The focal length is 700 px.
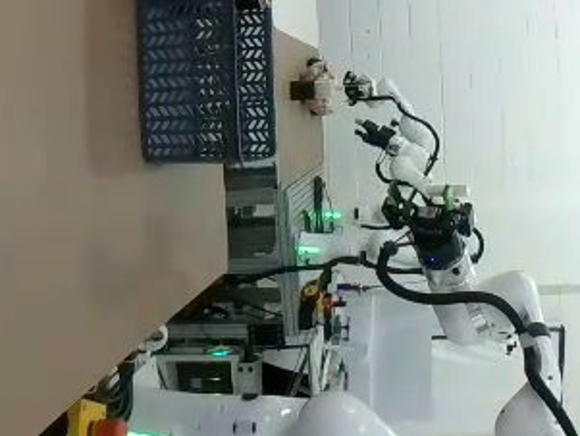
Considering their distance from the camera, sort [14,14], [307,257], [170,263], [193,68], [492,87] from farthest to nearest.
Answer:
[492,87] → [307,257] → [170,263] → [193,68] → [14,14]

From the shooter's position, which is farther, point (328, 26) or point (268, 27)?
point (328, 26)

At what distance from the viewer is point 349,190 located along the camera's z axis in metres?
4.290

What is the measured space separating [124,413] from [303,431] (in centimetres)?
27.4

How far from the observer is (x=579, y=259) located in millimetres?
4412

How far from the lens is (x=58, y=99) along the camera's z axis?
64.0cm

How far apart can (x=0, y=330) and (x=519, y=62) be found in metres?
4.239

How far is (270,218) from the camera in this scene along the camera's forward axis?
9.658 ft

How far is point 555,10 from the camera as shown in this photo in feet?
13.610

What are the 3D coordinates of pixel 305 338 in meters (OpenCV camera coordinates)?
(0.065, 0.521, 3.000)

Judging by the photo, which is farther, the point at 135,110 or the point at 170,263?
the point at 170,263

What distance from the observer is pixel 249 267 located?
9.522 ft

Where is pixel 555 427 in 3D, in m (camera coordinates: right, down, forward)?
(0.427, 0.335, 1.035)

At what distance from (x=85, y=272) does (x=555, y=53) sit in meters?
4.152

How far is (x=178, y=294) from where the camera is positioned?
961mm

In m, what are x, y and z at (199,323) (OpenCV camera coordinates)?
(-0.394, 0.451, 2.983)

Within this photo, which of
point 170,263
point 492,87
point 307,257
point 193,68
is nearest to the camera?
point 193,68

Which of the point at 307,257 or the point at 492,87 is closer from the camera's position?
the point at 307,257

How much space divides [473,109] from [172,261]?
147.86 inches

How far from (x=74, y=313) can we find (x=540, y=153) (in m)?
4.137

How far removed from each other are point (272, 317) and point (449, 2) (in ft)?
8.201

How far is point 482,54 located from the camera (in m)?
4.297

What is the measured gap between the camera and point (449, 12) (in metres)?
4.287
